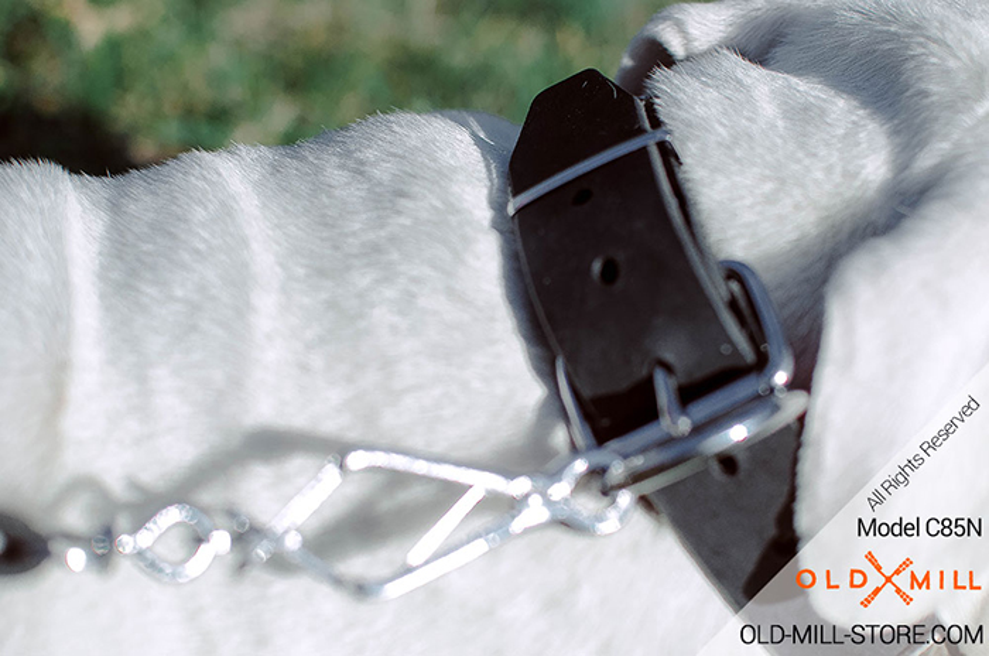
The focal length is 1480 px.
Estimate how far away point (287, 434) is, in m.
0.322
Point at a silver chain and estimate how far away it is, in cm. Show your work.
Pixel: (421, 554)
Edge pixels: (65, 559), (633, 495)
Size in pixels = √((633 − 65)² + (559 − 495)²) = 572 px
True size ≈ 11.5 cm
Depth = focal length × true size / size in pixels = 1480 × 11.5 / 572 = 29.8 cm
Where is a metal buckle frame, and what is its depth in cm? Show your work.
Pixel: (704, 414)
Edge pixels: (605, 477), (791, 355)
Size in pixels = √((791 − 605)² + (477 − 355)²) = 222 px
True size ≈ 4.5 cm
Depth = focal length × true size / size in pixels = 1480 × 4.5 / 222 = 30.0 cm
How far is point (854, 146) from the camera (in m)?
0.327
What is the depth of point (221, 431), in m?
0.321
